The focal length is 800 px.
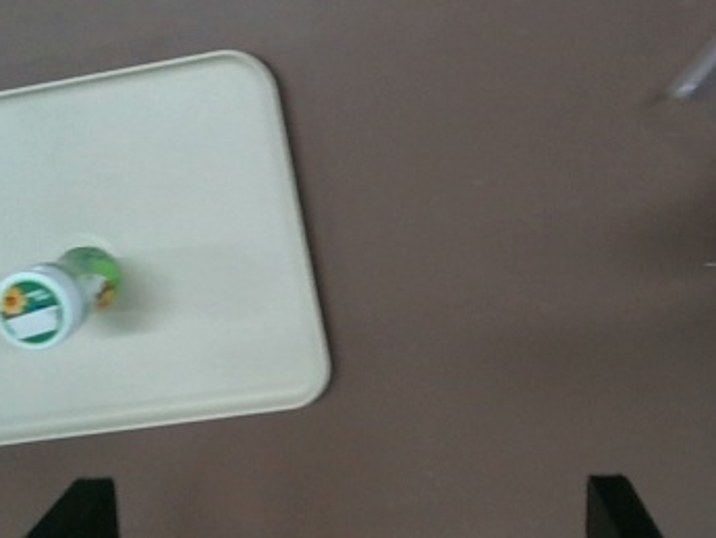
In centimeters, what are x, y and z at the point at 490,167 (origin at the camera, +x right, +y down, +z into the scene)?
(9.5, -7.3, 56.1)

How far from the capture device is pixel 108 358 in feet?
2.086

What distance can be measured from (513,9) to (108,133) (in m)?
0.305

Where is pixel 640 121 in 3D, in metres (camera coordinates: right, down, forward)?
(0.196, -0.102, 0.539)

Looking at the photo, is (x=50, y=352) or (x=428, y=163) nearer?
(x=428, y=163)

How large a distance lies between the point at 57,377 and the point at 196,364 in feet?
0.372

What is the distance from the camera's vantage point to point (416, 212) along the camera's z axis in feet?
1.893

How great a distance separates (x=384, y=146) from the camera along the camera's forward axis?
568 mm

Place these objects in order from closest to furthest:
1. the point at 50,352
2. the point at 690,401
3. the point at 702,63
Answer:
the point at 702,63 < the point at 690,401 < the point at 50,352

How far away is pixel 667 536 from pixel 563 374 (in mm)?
154

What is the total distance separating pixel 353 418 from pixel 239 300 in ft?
0.413

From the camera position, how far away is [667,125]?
53.7 centimetres

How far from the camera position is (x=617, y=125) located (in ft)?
1.778

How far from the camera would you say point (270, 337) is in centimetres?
61.3

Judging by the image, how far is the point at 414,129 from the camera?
562 mm

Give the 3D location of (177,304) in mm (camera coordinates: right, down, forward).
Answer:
(-135, 26, 617)

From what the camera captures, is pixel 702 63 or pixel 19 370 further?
pixel 19 370

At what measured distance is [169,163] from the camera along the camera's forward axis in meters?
0.590

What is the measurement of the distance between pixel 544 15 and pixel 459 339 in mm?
241

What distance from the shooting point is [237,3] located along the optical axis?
21.88 inches

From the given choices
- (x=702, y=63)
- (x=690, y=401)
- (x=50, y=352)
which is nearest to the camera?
(x=702, y=63)

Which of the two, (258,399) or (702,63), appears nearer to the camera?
(702,63)

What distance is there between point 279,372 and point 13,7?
33.1 cm
